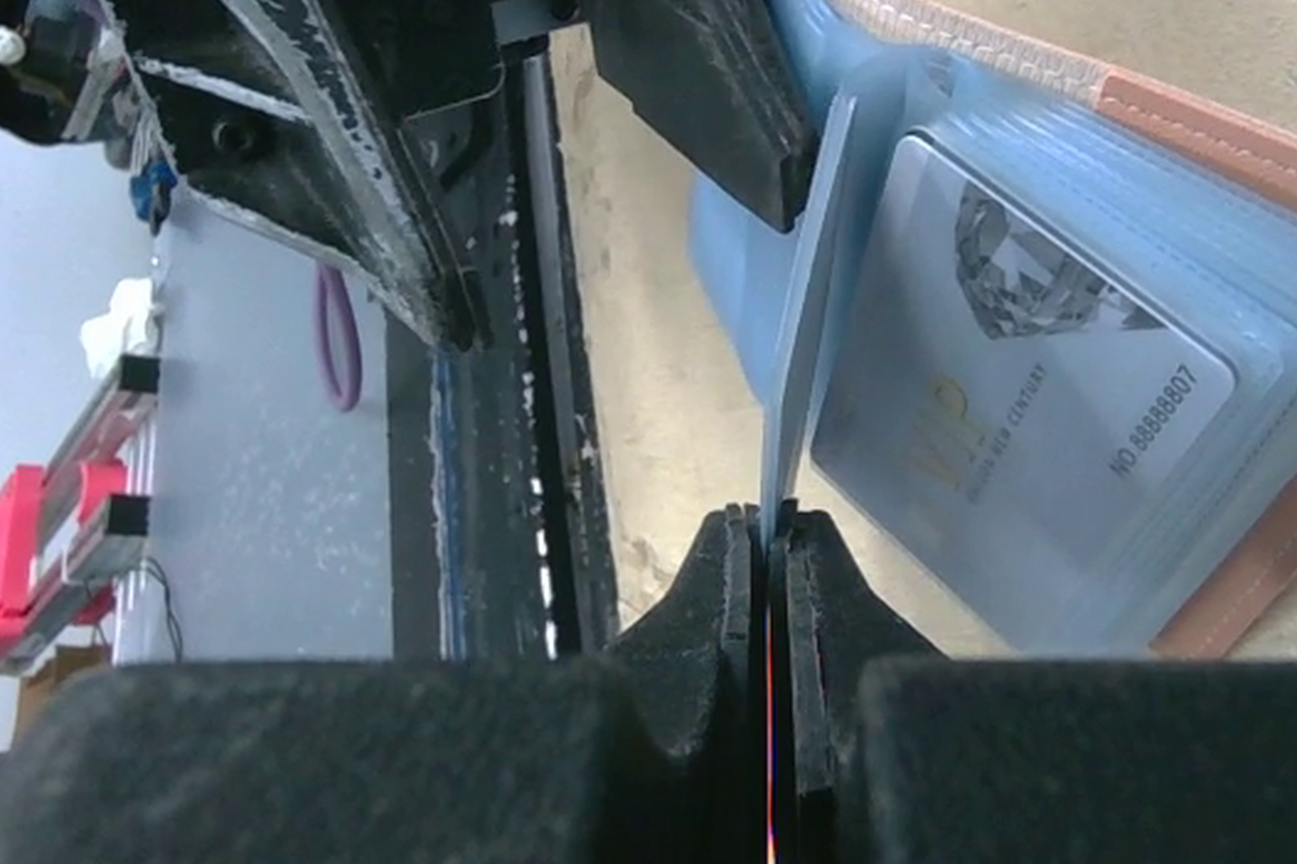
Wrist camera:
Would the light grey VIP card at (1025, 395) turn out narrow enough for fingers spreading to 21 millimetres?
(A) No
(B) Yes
(A)
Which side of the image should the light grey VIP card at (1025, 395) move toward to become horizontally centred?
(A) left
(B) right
(A)
